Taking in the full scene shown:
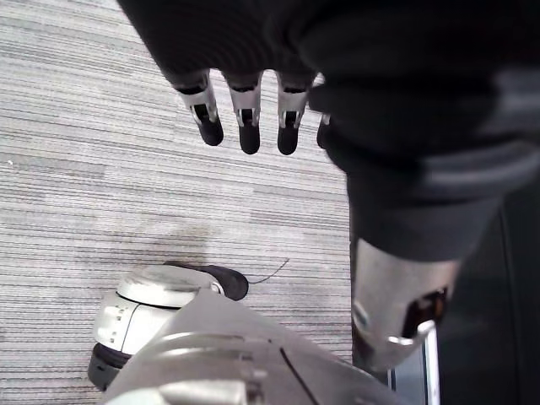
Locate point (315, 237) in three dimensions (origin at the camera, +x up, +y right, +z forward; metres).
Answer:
(-0.063, 0.088, 0.614)

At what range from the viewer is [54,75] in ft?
1.769

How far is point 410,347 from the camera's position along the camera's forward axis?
10.3cm

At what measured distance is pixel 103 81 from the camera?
22.19 inches

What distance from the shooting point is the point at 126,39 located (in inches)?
23.47

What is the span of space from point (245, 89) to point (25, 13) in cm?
76.9

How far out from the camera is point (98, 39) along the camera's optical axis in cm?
57.7

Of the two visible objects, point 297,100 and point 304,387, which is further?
point 297,100

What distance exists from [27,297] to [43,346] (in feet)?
0.300

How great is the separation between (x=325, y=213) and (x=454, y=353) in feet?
1.222

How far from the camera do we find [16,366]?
1.425 feet

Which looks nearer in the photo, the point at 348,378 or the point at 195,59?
the point at 195,59

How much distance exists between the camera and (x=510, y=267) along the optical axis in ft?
1.922

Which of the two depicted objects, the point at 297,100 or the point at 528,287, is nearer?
the point at 297,100

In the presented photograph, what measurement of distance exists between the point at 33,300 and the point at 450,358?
774 millimetres

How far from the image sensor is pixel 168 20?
2.83 inches

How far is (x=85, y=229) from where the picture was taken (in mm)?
500

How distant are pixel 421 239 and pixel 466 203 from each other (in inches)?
0.55

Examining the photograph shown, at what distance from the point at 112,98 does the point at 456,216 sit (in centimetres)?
69.0

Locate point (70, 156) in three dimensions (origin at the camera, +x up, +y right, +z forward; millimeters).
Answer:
(110, -422, 518)

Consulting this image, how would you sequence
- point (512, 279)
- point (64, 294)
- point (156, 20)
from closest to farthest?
point (156, 20) → point (64, 294) → point (512, 279)

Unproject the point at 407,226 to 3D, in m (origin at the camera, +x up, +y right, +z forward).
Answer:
(-0.004, 0.034, 0.070)

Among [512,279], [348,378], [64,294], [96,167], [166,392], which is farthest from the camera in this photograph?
[512,279]
